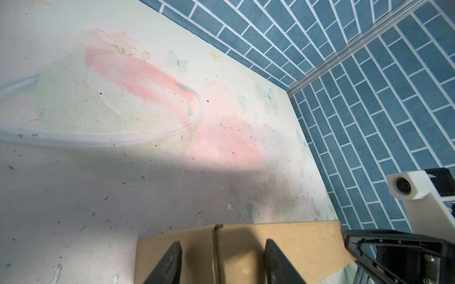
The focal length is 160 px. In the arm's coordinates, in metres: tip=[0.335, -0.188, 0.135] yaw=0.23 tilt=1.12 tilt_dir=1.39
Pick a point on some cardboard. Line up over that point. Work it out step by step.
Cardboard: pixel (223, 250)
Where the gripper would land: (219, 247)
Offset right in the image ≈ -0.009 m (measured in the arm's xy plane; from this camera angle, the point appears right of the landing spot)
Offset up in the image ≈ -0.001 m
Image right, in the arm's axes = (cos(yaw), sin(yaw)) = (cos(0.23), sin(0.23)) = (0.974, 0.228)
Image up, in the arm's axes = (-sin(yaw), cos(yaw)) = (-0.228, 0.974)
Move = offset right × image right + offset up × image up = -0.009 × (0.974, 0.228) + (-0.001) × (-0.228, 0.974) = (-0.009, -0.003) m
New position = tip + move = (0.335, -0.188) + (-0.009, -0.003) = (0.326, -0.191) m
Distance to move = √((-0.009)² + (-0.003)²) = 0.009 m
Already lined up (within 0.02 m)? 0.009 < 0.02, so yes
